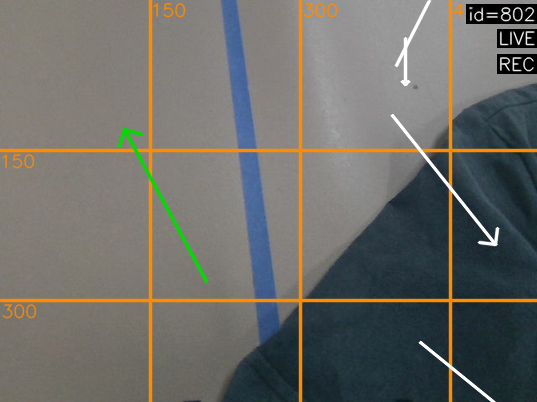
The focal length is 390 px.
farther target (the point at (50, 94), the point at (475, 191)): the point at (475, 191)
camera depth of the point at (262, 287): 18 centimeters
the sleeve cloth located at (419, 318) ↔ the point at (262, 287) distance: 8 centimeters
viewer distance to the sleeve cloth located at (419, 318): 19 centimeters
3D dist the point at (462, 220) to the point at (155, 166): 17 centimeters
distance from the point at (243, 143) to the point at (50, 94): 10 centimeters
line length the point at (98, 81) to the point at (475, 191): 22 centimeters
